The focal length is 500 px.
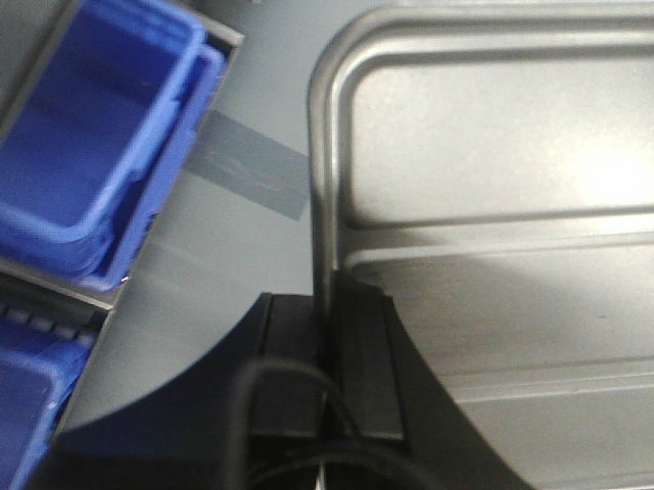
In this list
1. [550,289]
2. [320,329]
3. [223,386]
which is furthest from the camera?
[550,289]

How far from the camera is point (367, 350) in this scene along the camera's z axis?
8.5 cm

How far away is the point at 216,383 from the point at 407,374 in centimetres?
3.0

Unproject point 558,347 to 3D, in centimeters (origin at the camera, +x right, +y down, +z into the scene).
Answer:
(7.0, 3.6, 14.5)

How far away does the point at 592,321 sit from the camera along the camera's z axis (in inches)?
5.60

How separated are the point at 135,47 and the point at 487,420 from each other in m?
0.798

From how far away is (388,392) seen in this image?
76mm

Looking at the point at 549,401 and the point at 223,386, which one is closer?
the point at 223,386

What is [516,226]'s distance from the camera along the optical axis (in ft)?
0.416

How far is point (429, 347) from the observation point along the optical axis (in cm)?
14.0

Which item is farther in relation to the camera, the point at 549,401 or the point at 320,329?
the point at 549,401

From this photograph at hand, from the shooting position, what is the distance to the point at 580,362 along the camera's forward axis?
0.488ft

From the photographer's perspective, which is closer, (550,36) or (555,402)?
(550,36)

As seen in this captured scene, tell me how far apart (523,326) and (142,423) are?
11.1cm

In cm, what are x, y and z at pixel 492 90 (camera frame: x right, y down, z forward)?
(4.1, -3.0, 11.8)

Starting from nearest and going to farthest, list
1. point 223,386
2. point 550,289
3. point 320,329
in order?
point 223,386, point 320,329, point 550,289

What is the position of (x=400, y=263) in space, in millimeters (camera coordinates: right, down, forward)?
(22, 11, 127)

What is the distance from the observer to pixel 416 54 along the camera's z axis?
10.9 cm

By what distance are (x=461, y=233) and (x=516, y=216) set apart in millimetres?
14

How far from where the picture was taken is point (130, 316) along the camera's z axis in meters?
0.940

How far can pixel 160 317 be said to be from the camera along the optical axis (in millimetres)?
949

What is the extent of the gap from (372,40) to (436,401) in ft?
0.232

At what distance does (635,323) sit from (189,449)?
137mm
